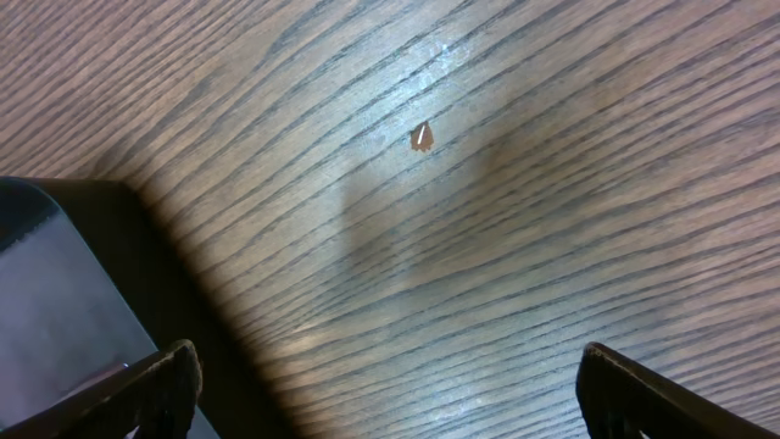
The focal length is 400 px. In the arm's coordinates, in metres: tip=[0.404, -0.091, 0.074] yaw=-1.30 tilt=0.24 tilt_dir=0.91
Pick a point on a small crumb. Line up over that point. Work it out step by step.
Small crumb: at (421, 134)
Spot straight below the gripper: (413, 257)
Error right in the picture: about 0.002 m
Error up in the picture: about 0.051 m
Picture right, in the arm's axes = (cos(yaw), sin(yaw)) = (cos(-1.30), sin(-1.30)) = (0.267, -0.964)
Picture up, in the arm's axes = (-sin(yaw), cos(yaw)) = (0.964, 0.267)
Move = error right * picture right + error up * picture up = 0.002 * (0.267, -0.964) + 0.051 * (0.964, 0.267) = (0.050, 0.012) m
Goal = tip + move = (0.404, -0.091) + (0.050, 0.012) = (0.454, -0.079) m
Length of the move = sqrt(0.050^2 + 0.012^2) = 0.051 m
Lined up before the move (within 0.02 m)? 0.051 >= 0.02, so no
